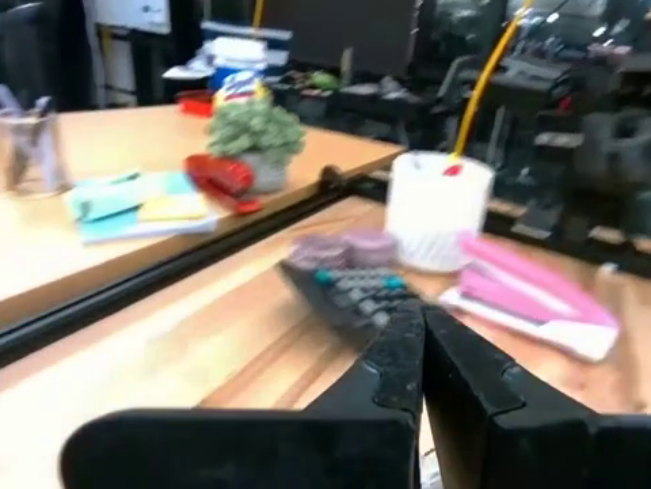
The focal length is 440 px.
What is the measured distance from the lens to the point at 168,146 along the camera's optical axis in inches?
36.68

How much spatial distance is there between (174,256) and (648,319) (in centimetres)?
52.9

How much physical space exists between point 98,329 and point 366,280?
0.247 m

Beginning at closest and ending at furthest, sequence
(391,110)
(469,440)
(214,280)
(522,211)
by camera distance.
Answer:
(469,440) < (214,280) < (522,211) < (391,110)

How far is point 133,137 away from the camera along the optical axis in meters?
0.978

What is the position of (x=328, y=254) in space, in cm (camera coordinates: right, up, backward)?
(0.5, -1.1, -46.8)

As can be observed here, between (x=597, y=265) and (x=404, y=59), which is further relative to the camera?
(x=404, y=59)

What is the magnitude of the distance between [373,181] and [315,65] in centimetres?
198.0

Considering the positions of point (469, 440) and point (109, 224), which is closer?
point (469, 440)

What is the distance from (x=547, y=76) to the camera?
85.7 cm

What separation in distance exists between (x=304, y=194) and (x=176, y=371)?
414 millimetres

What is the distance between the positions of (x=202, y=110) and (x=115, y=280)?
36.73 inches

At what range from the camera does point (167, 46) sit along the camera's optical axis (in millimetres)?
4192

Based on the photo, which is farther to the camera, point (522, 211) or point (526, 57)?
point (526, 57)

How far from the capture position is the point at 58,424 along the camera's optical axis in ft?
0.996

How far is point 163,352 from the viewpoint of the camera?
1.224 feet

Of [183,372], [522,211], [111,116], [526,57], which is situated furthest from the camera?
[111,116]

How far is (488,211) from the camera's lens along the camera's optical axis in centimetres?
70.1

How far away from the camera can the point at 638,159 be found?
0.377 m

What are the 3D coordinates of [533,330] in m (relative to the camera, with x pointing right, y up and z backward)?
(0.201, -0.083, -0.404)

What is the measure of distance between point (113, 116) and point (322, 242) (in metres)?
0.910

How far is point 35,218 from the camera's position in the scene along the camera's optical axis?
58.2cm

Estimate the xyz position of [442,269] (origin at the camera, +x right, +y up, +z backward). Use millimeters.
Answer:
(140, -30, -510)
